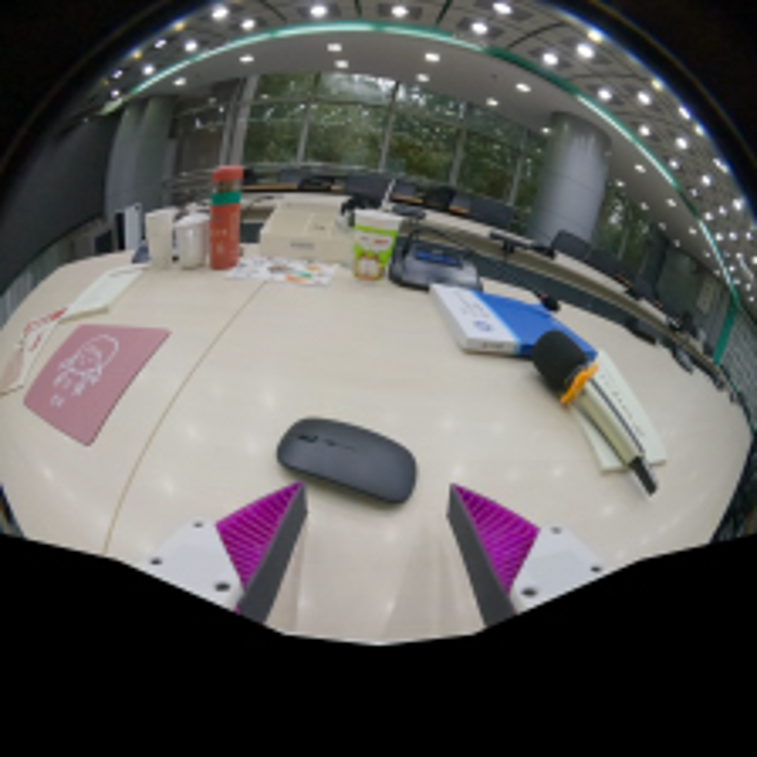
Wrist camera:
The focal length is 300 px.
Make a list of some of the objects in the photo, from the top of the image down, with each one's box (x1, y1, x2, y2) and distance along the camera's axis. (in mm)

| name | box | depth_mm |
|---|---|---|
| red bottle | [210, 166, 243, 270] | 459 |
| beige storage box | [260, 196, 355, 267] | 614 |
| white cup | [145, 210, 179, 270] | 434 |
| green and white cup | [355, 210, 402, 280] | 475 |
| white cup | [176, 213, 210, 267] | 455 |
| microphone | [490, 230, 554, 260] | 1514 |
| colorful sticker sheet | [226, 257, 338, 287] | 538 |
| blue and white book | [429, 284, 598, 362] | 444 |
| microphone | [531, 331, 659, 493] | 340 |
| black computer mouse | [277, 419, 416, 504] | 217 |

